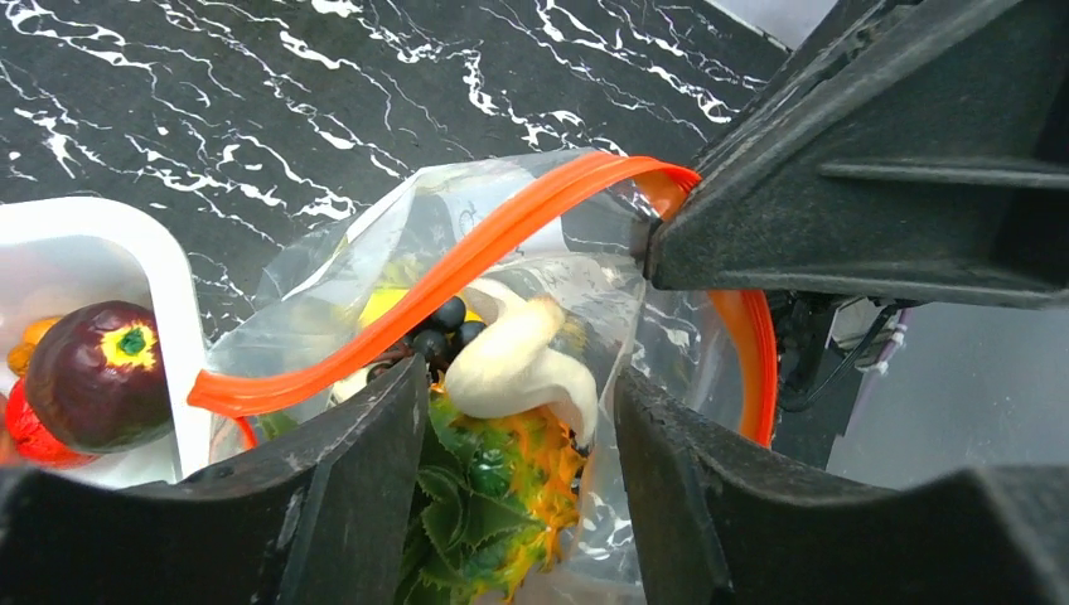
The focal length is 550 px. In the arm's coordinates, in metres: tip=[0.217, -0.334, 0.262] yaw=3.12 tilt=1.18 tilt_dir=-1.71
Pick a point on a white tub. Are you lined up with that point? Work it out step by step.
White tub: pixel (87, 251)
Where the gripper would land, going straight down: (517, 376)
Offset right in the picture ~ -0.167 m
Offset up in the picture ~ 0.067 m
Picture right, in the arm's axes = (cos(yaw), sin(yaw)) = (cos(3.12), sin(3.12)) = (-1.000, 0.022)
Picture up, in the arm's axes = (-sin(yaw), cos(yaw)) = (-0.022, -1.000)
Move = offset right * picture right + offset up * picture up = -0.167 * (-1.000, 0.022) + 0.067 * (-0.022, -1.000) = (0.166, -0.071) m
Target = tip + move = (0.217, -0.334) + (0.166, -0.071) = (0.383, -0.405) m
Distance to move = sqrt(0.166**2 + (-0.071)**2) = 0.181 m
Lined up (within 0.02 m)? 0.181 >= 0.02, so no
